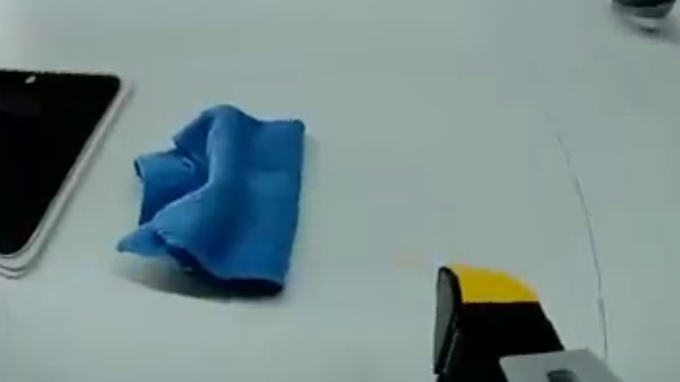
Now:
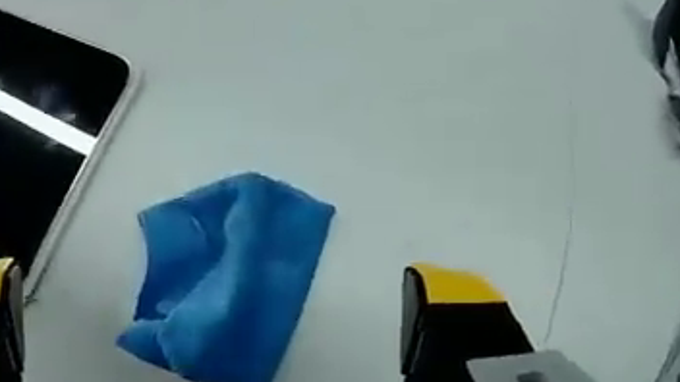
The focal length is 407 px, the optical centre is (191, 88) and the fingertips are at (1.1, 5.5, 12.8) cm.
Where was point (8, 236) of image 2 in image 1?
[13, 219]
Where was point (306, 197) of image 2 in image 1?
[277, 124]
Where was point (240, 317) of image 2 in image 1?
[234, 205]
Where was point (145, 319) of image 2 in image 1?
[145, 223]
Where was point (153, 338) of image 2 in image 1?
[153, 234]
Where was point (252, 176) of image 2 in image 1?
[224, 107]
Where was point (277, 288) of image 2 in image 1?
[267, 193]
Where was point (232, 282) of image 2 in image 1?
[220, 177]
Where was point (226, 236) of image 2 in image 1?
[209, 154]
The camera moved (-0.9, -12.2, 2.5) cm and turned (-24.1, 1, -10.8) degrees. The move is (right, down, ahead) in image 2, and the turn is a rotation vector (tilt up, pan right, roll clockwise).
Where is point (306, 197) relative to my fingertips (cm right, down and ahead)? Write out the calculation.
In image 1: (277, 124)
Lens distortion: small
With the camera's turn undone = (277, 124) rotated by (24.1, -1, 10.8) degrees = (281, -35)
Shift in y = -35 - 197 = -232 px
Pixels from centre = -35 - 88 = -123 px
Depth = (focal length · move down - pixels from centre · move ahead) / shift = (407 · (-12.2) - (-123) · 2.5) / (-232) = (-4965.4 - (-307.5)) / (-232) = -4657.9 / (-232) = 20.1 cm
Right of the camera ≈ 6.0 cm
Down from the camera ≈ 5.7 cm
From the fingertips = (right, down, depth) - fingertips = (6.0, 5.7, 20.1) - (1.1, 5.5, 12.8) = (4.9, 0.2, 7.3) cm
Between the fingers? no
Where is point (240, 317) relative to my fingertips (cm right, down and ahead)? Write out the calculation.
In image 1: (234, 205)
Lens distortion: too large to triangulate
Estimated depth ≈ 15.8 cm
Right of the camera ≈ 2.1 cm
Down from the camera ≈ 10.1 cm
From the fingertips = (right, down, depth) - fingertips = (2.1, 10.1, 15.8) - (1.1, 5.5, 12.8) = (1.0, 4.6, 3.0) cm
Between the fingers? no
